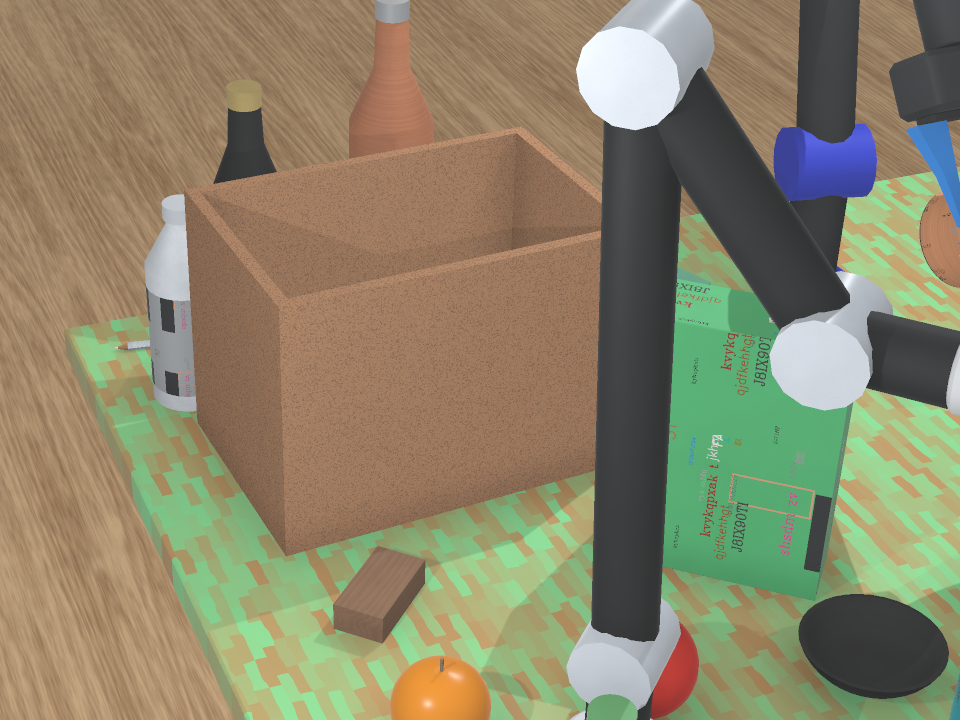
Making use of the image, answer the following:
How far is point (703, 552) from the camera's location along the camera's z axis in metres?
1.38

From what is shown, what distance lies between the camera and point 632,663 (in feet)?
3.64

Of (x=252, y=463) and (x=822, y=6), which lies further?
(x=822, y=6)

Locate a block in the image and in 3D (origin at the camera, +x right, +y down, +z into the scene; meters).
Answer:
(379, 594), at (-0.073, 0.170, 1.322)

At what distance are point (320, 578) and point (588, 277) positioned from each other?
1.004 feet

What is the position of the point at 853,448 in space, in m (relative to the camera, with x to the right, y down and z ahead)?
(0.316, 0.075, 1.543)

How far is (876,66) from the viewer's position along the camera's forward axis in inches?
182.34

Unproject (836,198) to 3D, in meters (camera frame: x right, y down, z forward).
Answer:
(0.323, -0.146, 1.651)

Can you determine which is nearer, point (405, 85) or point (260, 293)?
point (260, 293)

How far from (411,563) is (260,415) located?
0.16m

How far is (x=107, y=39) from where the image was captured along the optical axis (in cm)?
461.1

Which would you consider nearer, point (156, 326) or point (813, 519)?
point (813, 519)

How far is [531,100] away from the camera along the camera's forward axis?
4.38 meters

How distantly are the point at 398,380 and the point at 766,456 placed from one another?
27.6 centimetres

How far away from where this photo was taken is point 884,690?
1248 mm

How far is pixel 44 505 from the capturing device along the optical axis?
9.690 feet

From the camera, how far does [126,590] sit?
2779 mm

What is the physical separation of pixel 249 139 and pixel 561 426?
0.38 m
